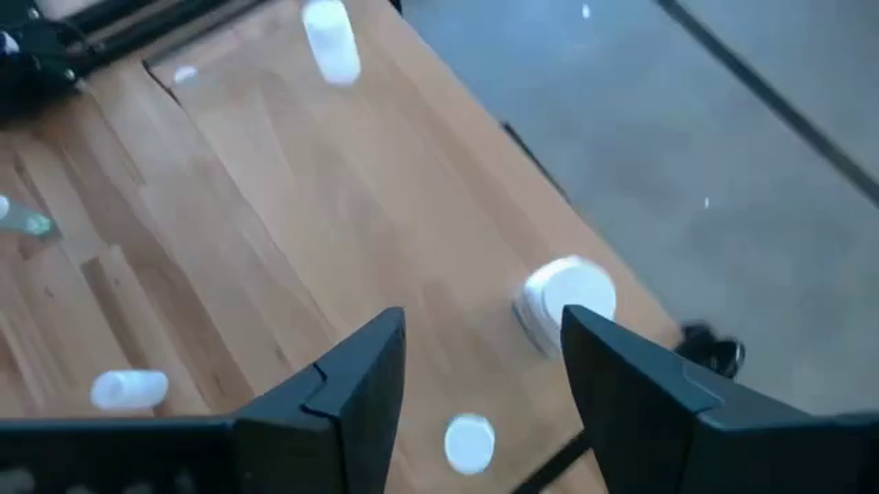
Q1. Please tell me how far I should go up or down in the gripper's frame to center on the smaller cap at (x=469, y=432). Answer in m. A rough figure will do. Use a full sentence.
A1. For the arm to point straight at the smaller cap at (x=469, y=432), its up/down shift in gripper coordinates is 0.12 m down.

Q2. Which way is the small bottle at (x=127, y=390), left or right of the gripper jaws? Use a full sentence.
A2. To bring the tool in line with the small bottle at (x=127, y=390), nudge it left.

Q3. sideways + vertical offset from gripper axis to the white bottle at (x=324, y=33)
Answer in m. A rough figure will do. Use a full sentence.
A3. Aligning the claw with the white bottle at (x=324, y=33) in the gripper's frame takes 0.10 m left and 0.09 m up.

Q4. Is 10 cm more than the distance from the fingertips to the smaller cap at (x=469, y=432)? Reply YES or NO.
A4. NO

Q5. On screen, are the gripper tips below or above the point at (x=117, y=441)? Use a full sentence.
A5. In the photo, the gripper tips are above the point at (x=117, y=441).

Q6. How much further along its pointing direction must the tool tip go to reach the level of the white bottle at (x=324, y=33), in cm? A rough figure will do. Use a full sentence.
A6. Measured along the approach axis, the fingertips are short of the white bottle at (x=324, y=33) by 26 cm.

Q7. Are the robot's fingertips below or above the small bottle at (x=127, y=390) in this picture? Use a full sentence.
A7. The robot's fingertips appear above the small bottle at (x=127, y=390) in the picture.

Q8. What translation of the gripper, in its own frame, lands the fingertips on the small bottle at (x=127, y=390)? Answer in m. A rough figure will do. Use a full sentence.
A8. The hand-frame displacement from the fingertips to the small bottle at (x=127, y=390) is 0.29 m left, 0.19 m down and 0.22 m forward.

